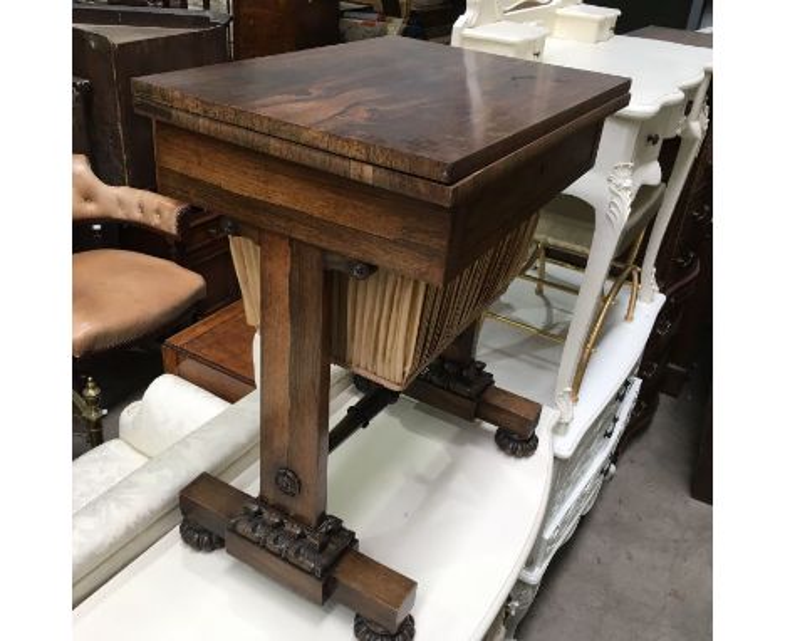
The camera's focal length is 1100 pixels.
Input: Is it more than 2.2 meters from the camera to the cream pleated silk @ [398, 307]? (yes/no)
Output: No.
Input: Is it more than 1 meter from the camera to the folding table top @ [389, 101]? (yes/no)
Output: Yes.
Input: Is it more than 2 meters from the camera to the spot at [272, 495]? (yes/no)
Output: No.
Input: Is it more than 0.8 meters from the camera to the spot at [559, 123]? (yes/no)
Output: Yes.
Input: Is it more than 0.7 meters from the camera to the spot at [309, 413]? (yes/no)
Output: Yes.
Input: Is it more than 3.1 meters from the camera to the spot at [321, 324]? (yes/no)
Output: No.
